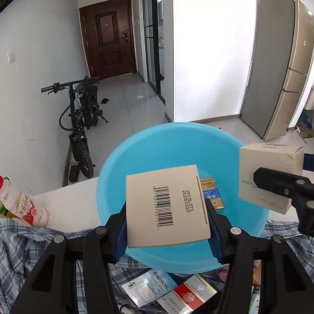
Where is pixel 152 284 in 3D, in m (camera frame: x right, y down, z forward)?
(-0.014, 0.219, 0.191)

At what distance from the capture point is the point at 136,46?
2.757 metres

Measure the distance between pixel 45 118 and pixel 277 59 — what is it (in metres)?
2.261

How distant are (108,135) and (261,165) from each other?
5.895 ft

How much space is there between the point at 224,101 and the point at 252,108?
365 millimetres

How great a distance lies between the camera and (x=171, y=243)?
0.075m

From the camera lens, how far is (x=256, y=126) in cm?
151.2

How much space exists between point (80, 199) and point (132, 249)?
261mm

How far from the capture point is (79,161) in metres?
1.215

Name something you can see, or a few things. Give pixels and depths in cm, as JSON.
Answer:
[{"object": "flat box", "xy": [166, 205], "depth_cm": 8.6}, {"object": "small packet", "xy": [211, 191], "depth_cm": 31.9}]

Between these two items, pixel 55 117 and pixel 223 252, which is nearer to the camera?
pixel 223 252

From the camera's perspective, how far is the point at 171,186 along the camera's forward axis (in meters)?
0.092

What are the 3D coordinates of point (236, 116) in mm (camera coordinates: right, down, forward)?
(1062, -562, 1772)

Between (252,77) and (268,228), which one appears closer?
(268,228)

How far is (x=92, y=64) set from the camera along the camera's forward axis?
2977 mm

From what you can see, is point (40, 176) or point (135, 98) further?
point (135, 98)

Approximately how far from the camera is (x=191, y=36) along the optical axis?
0.974m

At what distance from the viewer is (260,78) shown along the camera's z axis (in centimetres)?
118.9
